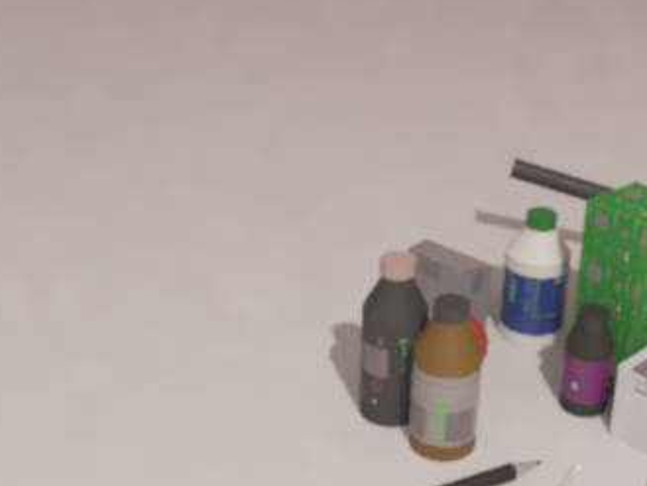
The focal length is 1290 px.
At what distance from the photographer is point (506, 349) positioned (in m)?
1.251

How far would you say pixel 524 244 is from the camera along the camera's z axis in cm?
122.0

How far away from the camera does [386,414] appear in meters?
1.127

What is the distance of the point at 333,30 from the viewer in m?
2.164

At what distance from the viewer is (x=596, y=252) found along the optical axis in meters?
1.140

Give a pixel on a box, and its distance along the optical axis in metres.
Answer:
(634, 264), 1.109 metres

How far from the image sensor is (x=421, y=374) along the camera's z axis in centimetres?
106.1
